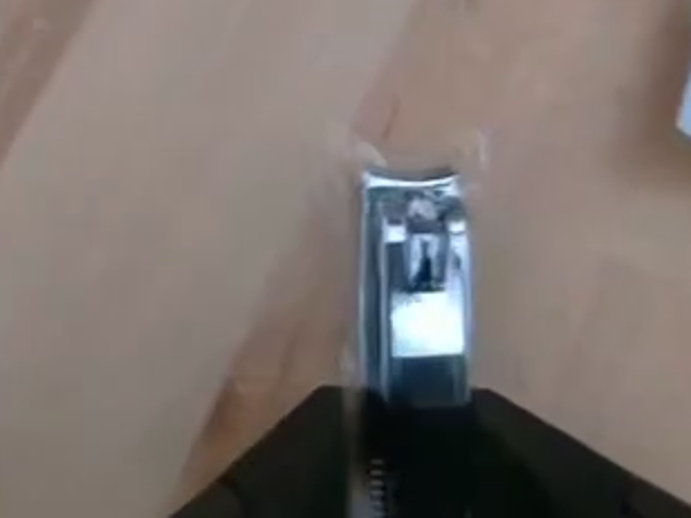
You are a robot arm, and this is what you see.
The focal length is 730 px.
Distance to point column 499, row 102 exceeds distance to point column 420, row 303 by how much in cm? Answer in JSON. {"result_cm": 2.2}
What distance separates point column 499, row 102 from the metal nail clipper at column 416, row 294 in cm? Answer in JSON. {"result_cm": 4.1}
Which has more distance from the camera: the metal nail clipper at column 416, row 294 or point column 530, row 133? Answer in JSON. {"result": "point column 530, row 133"}
